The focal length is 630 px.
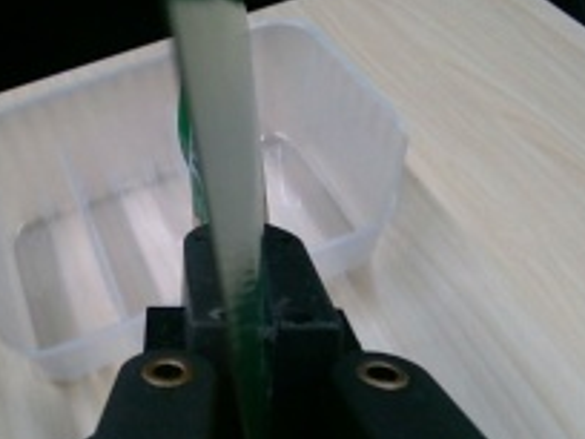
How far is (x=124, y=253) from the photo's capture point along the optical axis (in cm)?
39.1

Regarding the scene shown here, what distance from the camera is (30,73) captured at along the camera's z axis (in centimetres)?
97.4

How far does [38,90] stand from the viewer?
493 millimetres

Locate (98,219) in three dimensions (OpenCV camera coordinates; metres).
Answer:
(-0.131, 0.000, 0.406)

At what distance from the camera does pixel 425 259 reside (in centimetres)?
39.8

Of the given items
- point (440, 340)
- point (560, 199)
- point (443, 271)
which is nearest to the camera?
point (440, 340)

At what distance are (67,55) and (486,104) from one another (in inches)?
29.05

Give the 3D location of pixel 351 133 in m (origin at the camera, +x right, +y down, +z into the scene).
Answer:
(0.033, -0.051, 0.383)

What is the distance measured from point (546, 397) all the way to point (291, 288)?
11.87 inches

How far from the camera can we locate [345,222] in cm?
41.1

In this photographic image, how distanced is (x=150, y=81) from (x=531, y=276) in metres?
0.253

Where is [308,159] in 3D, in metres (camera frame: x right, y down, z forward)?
(0.009, -0.042, 0.441)

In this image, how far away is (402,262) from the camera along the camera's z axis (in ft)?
1.301

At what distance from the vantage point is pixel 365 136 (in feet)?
1.216

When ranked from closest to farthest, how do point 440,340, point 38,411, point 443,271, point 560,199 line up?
point 38,411
point 440,340
point 443,271
point 560,199

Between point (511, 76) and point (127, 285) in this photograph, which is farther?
point (511, 76)

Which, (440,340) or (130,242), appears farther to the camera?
(130,242)

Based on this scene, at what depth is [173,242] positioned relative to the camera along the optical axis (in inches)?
15.64

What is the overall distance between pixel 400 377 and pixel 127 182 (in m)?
0.370

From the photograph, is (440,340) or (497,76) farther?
(497,76)

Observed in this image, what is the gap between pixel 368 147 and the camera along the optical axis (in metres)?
0.371

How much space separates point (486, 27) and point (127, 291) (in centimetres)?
37.0

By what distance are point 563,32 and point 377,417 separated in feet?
1.796
